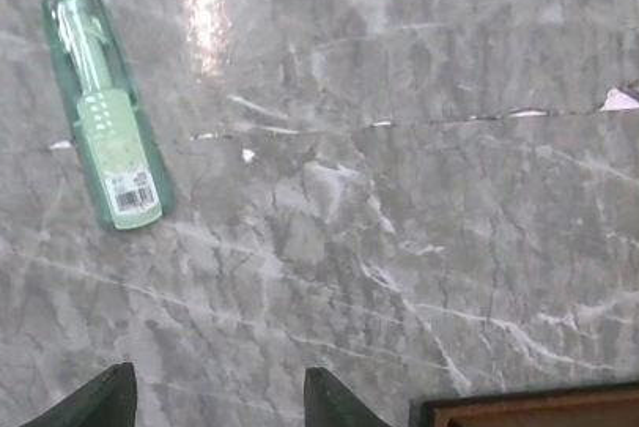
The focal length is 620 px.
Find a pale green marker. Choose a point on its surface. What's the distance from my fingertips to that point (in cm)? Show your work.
Where the fingertips would meet: at (216, 379), depth ≈ 14.9 cm
Pale green marker: at (112, 136), depth ≈ 21.9 cm
Ahead = object depth - fingertip depth = 21.9 - 14.9 = 7.0 cm
Right of the fingertips ≈ -3.9 cm
Down from the fingertips ≈ -7.7 cm
Straight-line distance = √(ahead² + right² + down²) = √(7.0² + (-3.9)² + (-7.7)²) = 11.1 cm
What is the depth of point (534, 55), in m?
0.251
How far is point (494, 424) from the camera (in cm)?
26.3
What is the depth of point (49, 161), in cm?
23.1
